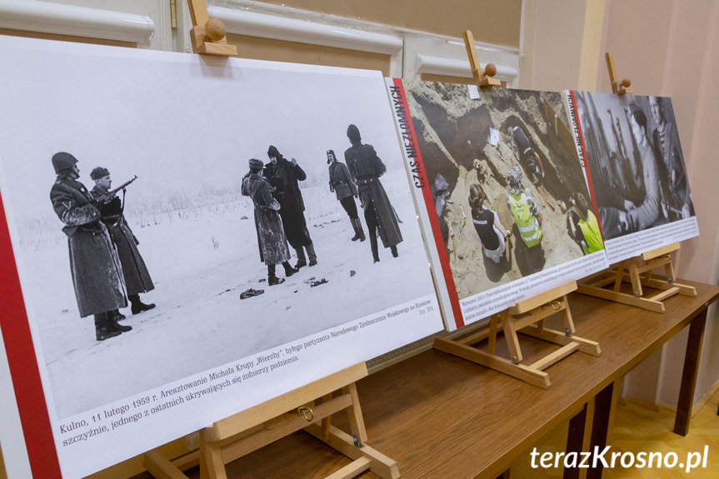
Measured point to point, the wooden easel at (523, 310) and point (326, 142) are 52.0 centimetres apart.
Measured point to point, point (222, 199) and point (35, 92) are 26.2 centimetres apart.
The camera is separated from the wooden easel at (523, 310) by 127.5 centimetres.
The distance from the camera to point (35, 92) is 78.9 centimetres.
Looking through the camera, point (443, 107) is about 125.3 centimetres away.
